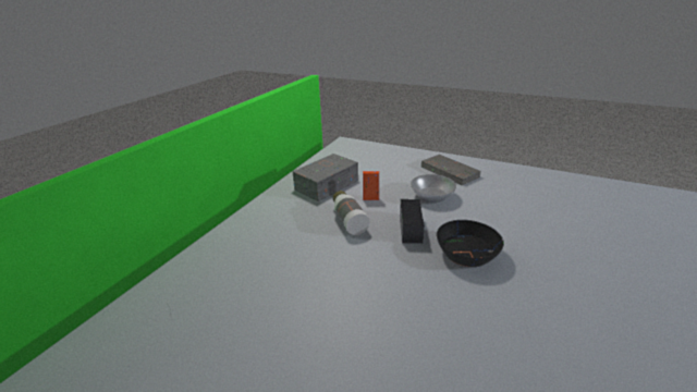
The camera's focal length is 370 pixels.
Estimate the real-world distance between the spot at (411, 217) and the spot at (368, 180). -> 142 mm
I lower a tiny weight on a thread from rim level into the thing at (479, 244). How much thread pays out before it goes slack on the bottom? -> 24 mm
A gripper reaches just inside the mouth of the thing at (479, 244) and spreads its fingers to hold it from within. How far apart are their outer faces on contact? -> 103 mm
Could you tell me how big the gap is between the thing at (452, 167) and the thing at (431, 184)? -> 43 mm
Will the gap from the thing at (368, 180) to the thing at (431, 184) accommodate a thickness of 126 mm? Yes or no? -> no
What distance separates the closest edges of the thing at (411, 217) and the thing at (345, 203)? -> 56 mm
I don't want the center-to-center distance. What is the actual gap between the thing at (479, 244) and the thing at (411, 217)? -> 21 mm
